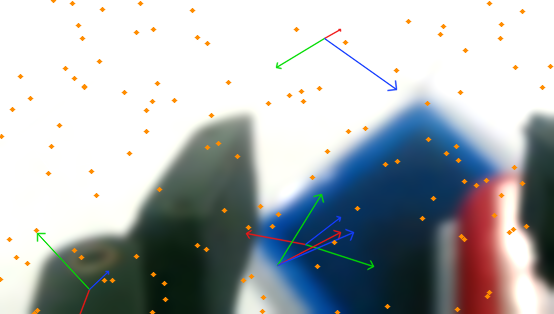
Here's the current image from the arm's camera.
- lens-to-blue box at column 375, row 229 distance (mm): 183
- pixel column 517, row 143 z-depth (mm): 210
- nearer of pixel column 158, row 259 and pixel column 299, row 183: pixel column 158, row 259
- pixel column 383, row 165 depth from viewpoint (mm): 193
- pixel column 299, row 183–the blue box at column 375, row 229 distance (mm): 39
